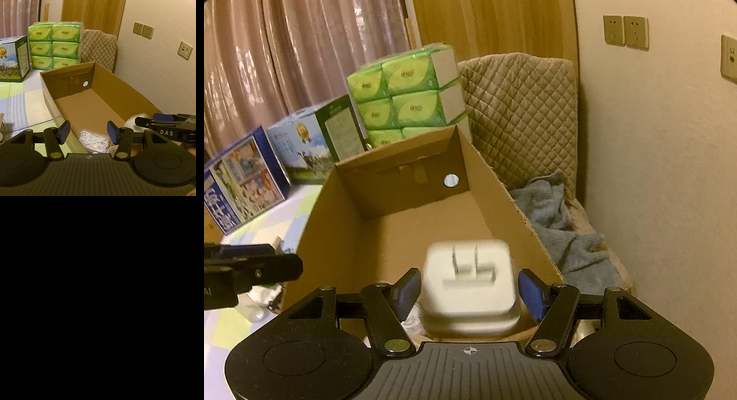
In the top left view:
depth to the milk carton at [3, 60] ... 33.6 cm
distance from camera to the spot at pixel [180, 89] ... 57.1 cm
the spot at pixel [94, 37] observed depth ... 67.2 cm
